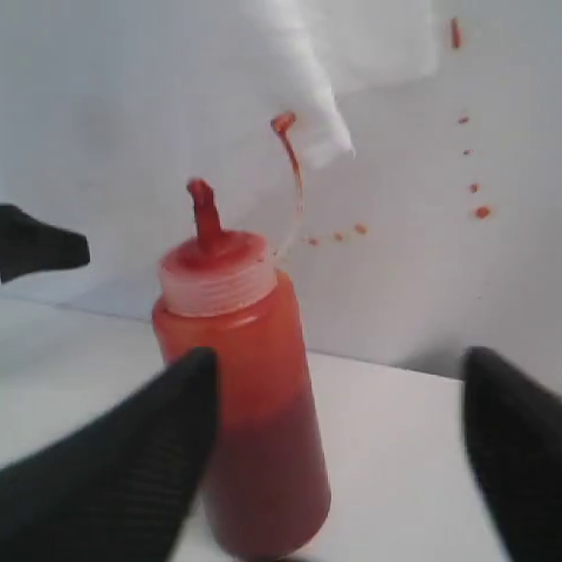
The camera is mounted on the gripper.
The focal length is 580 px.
Question: Left/right offset of the bottle at column 242, row 398 with respect to the end effector? [inches] Leave out the unit. Use signs: + is right.
Answer: -1.6

Question: How far in the gripper's pointing direction does the bottle at column 242, row 398 lie beyond the fingertips? [inches] Leave out the unit.
Answer: 5.2

